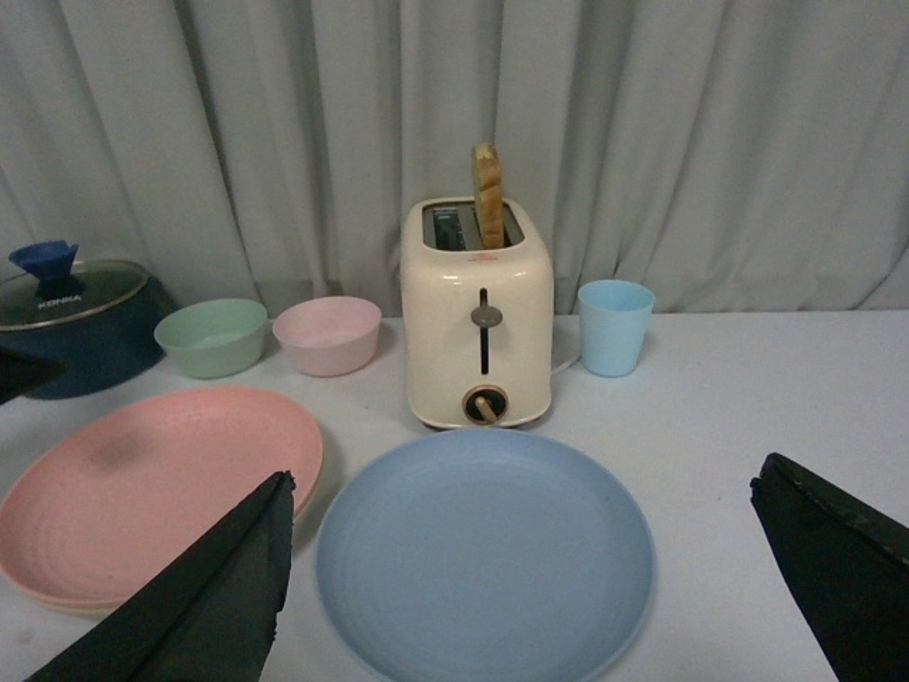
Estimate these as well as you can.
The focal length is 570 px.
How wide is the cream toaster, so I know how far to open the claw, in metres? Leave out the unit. 0.125
